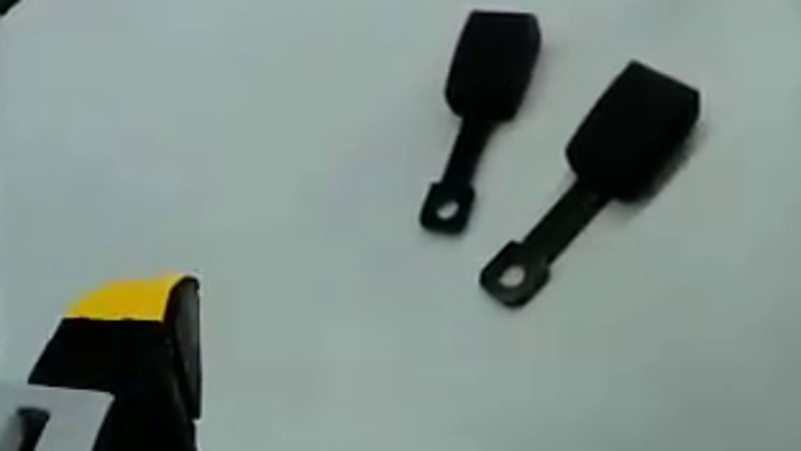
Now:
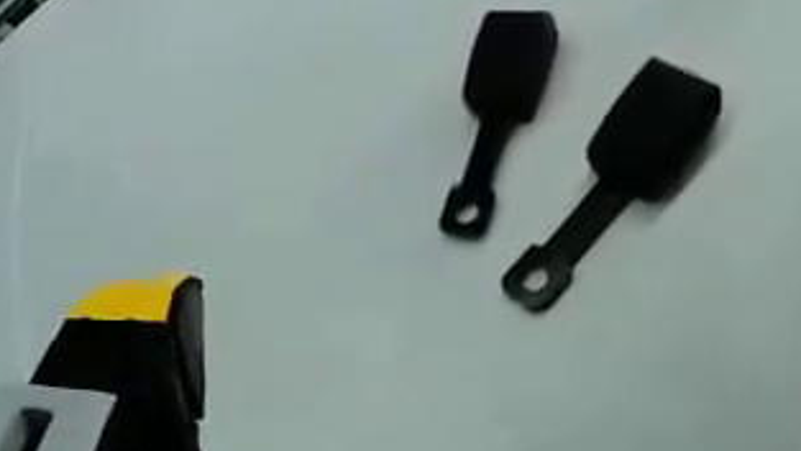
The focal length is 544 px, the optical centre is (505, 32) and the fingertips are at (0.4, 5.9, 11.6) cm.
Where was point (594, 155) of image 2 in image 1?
[574, 154]
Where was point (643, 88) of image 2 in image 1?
[623, 91]
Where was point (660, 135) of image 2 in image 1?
[639, 138]
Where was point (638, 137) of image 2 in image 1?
[617, 138]
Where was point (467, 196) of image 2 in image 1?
[447, 192]
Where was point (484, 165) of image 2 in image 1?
[465, 162]
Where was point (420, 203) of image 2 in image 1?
[402, 199]
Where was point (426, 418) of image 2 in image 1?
[400, 418]
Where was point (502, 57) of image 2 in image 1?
[485, 57]
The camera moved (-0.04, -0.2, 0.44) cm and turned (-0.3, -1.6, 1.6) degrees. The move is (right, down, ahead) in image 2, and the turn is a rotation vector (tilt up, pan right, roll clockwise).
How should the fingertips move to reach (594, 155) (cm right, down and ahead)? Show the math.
In image 1: (574, 154)
Lens distortion: small
Without the rotation = (574, 154) rotated by (0.3, 1.6, -1.6) degrees = (593, 149)
Parallax in y = 149 - 155 = -6 px, too small to triangulate
Depth by eye ≈ 28.7 cm
Right of the camera ≈ 4.9 cm
Down from the camera ≈ 6.6 cm
From the fingertips = (right, down, depth) - fingertips = (4.9, 6.6, 28.7) - (0.4, 5.9, 11.6) = (4.5, 0.7, 17.1) cm
Between the fingers? no
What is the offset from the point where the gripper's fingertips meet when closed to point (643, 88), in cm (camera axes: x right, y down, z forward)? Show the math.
In image 1: (623, 91)
Lens distortion: small
Without the rotation = (623, 91) rotated by (0.3, 1.6, -1.6) degrees = (641, 85)
Parallax in y = 85 - 88 = -3 px, too small to triangulate
Depth by eye ≈ 30.2 cm
Right of the camera ≈ 7.9 cm
Down from the camera ≈ 3.2 cm
From the fingertips = (right, down, depth) - fingertips = (7.9, 3.2, 30.2) - (0.4, 5.9, 11.6) = (7.5, -2.7, 18.6) cm
Between the fingers? no
